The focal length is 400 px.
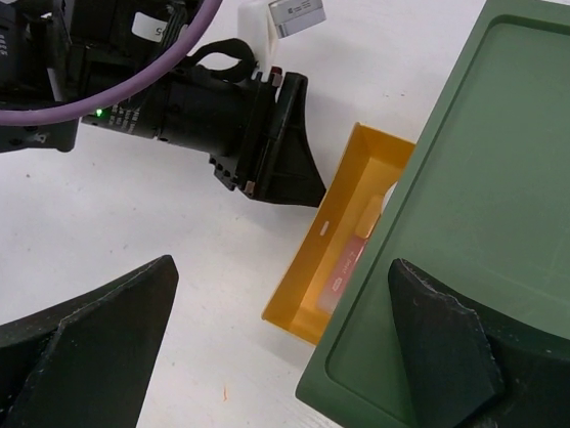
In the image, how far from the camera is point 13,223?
52.4cm

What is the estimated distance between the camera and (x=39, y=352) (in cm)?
7.3

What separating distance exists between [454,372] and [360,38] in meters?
0.421

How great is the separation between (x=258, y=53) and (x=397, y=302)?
0.217 m

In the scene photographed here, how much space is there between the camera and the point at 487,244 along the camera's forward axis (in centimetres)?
14.4

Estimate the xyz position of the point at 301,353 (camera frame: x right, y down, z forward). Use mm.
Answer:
(15, 128, 364)

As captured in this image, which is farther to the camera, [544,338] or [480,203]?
[480,203]

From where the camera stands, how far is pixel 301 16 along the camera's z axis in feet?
0.930

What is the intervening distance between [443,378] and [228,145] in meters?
0.236

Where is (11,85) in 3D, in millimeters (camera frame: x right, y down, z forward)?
(-143, -67, 214)

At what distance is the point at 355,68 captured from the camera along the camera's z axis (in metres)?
0.430

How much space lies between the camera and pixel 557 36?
0.520 ft

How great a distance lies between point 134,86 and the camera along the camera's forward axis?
218 mm

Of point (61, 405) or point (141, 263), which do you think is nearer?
point (61, 405)

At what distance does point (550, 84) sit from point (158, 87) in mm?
215

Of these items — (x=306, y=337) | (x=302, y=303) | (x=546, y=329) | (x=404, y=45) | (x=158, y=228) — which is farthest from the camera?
(x=158, y=228)

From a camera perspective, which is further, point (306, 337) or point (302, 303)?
point (302, 303)

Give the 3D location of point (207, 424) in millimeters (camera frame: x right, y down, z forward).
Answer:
(-73, 198, 373)

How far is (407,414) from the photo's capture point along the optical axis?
13.6 cm

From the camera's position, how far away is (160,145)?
483 millimetres

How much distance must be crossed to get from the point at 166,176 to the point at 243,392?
251 mm

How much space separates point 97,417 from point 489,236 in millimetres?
136

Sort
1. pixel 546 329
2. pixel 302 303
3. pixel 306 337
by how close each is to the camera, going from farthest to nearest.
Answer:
pixel 302 303 > pixel 306 337 > pixel 546 329
